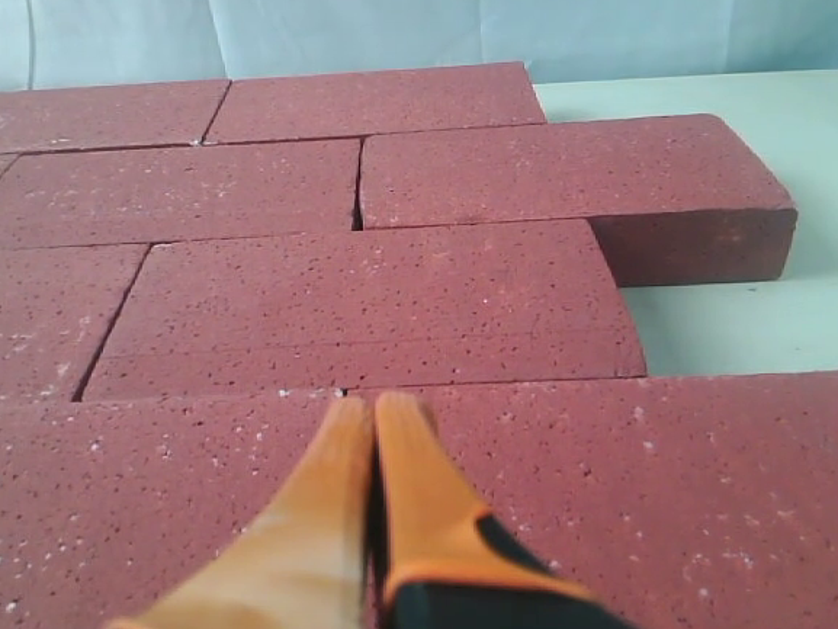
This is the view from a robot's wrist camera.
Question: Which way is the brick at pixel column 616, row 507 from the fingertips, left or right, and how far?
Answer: Right by 81 mm

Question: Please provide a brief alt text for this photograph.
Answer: An orange gripper is positioned in front of rows of reddish bricks laid on a pale surface.

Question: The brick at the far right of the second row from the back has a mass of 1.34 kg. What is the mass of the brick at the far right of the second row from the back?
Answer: 1.34 kg

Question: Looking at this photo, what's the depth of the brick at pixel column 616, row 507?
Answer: Roughly 243 mm

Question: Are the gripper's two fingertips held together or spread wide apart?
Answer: Held together

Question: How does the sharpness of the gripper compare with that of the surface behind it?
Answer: The gripper is blurrier.

